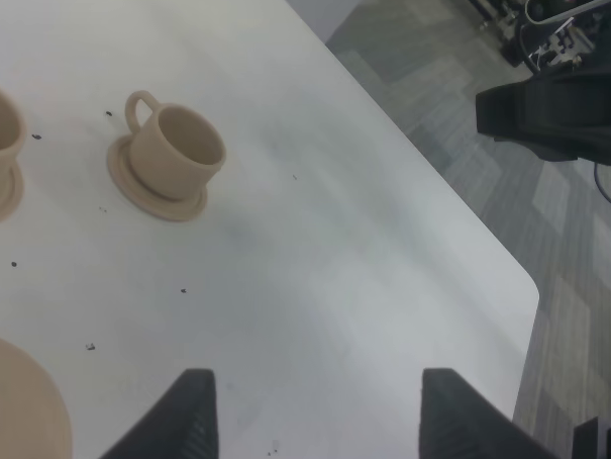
Prompt: Depth estimate for the spot at pixel 578,339, please. Round it. Write numbers in words.
Response: two hundred eighteen centimetres

Prompt: distance from camera to the spot at pixel 584,372? Round it. Write numbers in words.
Response: two hundred six centimetres

Prompt: From this vantage point, how far off is the spot at pixel 349,444? Round it. Write numbers in words.
Response: thirty-nine centimetres

Prompt: Work out whether the spot at pixel 209,398 or the spot at pixel 328,54 is the more distant one.
Response: the spot at pixel 328,54

Prompt: Along the viewing direction, how far away is the spot at pixel 17,86? Round it. Write numbers in words.
Response: thirty-seven centimetres

